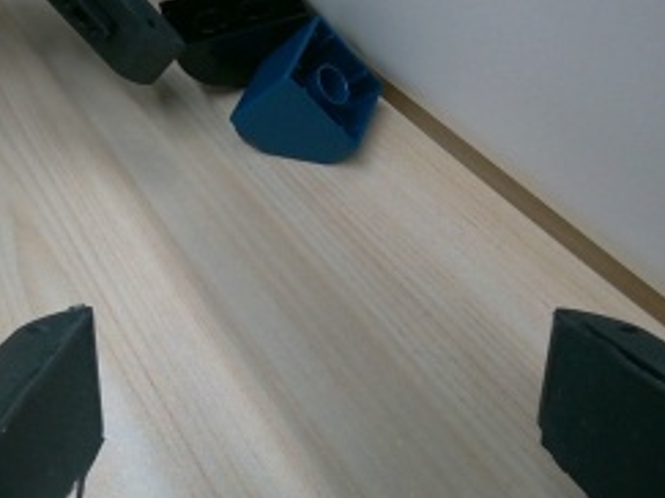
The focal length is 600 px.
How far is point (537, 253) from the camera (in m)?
0.16
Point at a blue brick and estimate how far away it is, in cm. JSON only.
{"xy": [305, 102], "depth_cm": 17.3}
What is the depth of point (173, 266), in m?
0.17
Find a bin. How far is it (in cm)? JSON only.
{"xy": [649, 151], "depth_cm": 12.5}
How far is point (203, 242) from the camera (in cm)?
17.9
